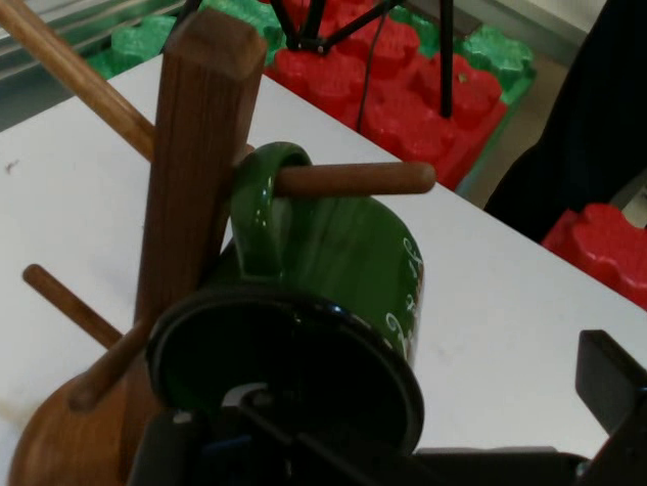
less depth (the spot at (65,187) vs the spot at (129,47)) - the spot at (65,187)
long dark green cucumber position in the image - long dark green cucumber not visible
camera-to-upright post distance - 7.1 inches
